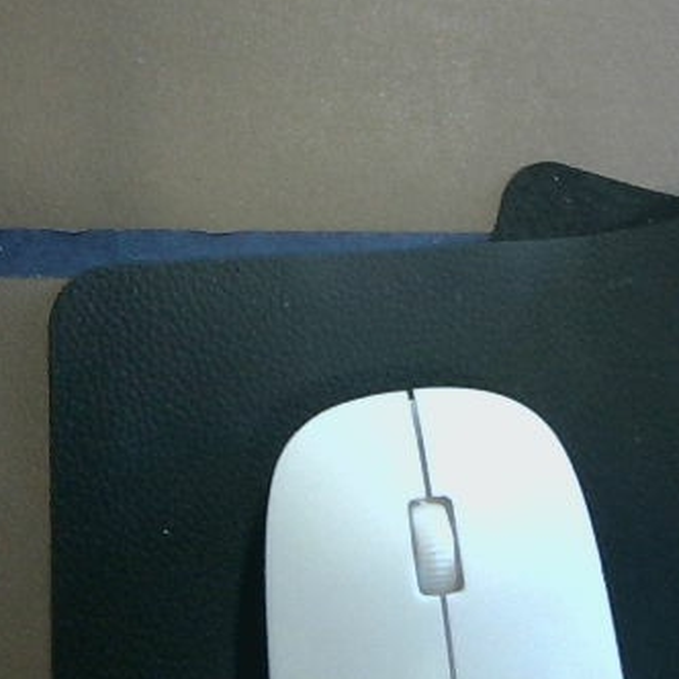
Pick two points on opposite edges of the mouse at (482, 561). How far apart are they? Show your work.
Actual span ≈ 5.6 cm
Endpoints: (266, 561), (600, 561)
Apparent span = 600 − 266 = 334 px
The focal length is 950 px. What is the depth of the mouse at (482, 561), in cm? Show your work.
Depth = focal length × actual span / apparent span = 950 × 5.6 / 334 = 15.9 cm
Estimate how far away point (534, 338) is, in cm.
19.1
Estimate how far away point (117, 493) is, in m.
0.174
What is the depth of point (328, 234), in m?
0.195
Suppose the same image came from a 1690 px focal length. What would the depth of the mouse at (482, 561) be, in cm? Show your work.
Depth = focal length × actual span / apparent span = 1690 × 5.6 / 334 = 28.3 cm
